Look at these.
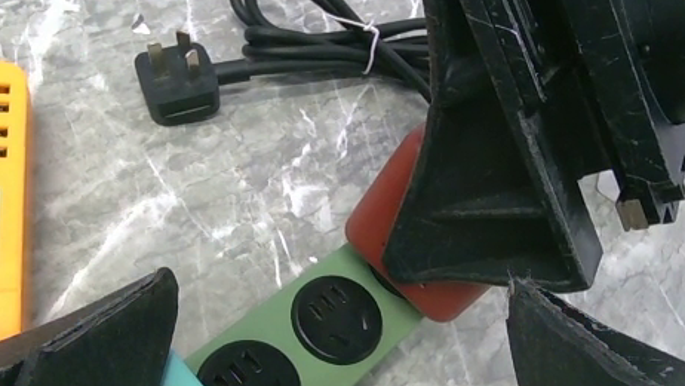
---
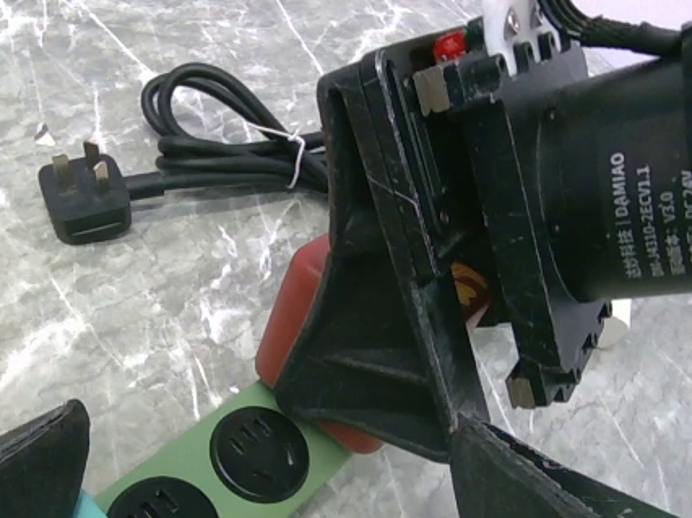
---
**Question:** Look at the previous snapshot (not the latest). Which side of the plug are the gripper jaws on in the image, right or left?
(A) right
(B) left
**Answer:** (A)

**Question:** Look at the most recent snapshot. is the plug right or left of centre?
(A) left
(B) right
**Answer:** (A)

